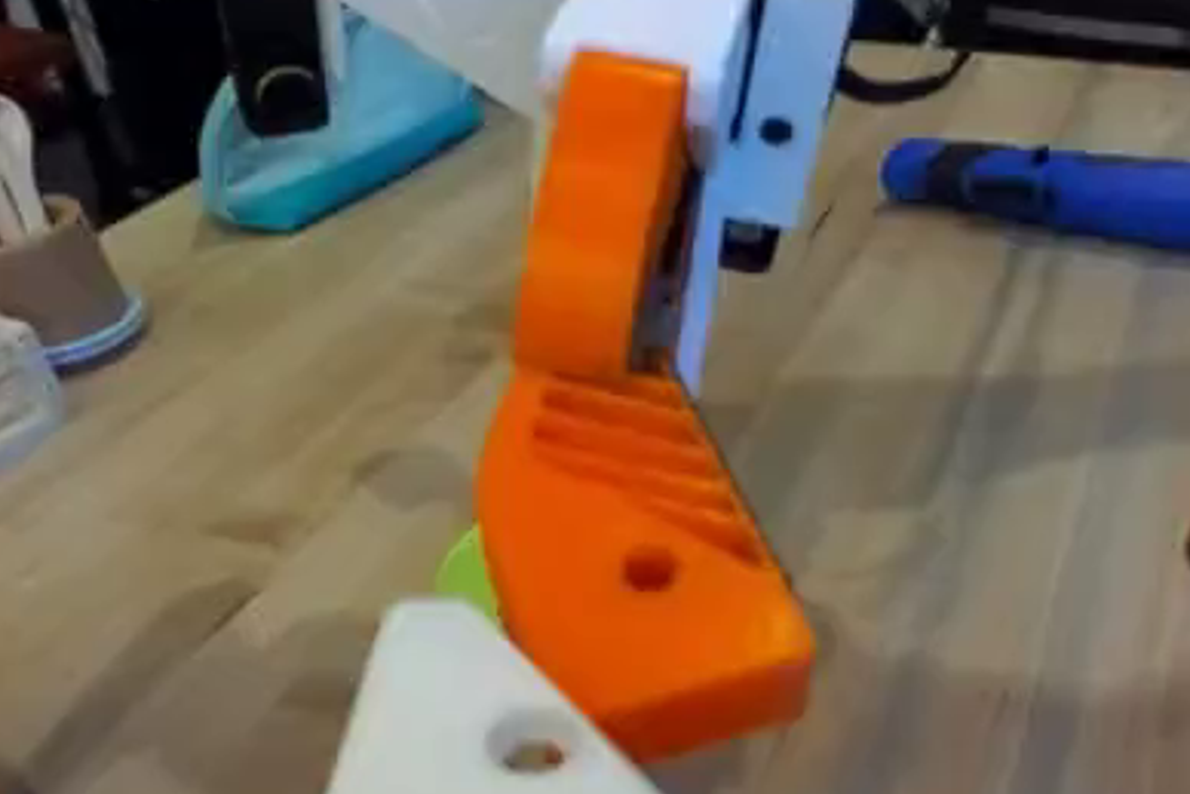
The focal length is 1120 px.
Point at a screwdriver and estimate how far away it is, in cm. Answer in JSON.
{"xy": [1154, 200], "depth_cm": 59.5}
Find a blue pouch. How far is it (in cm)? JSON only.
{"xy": [274, 182], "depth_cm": 66.7}
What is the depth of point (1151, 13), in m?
1.590
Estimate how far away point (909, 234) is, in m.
0.647
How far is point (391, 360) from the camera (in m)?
0.559
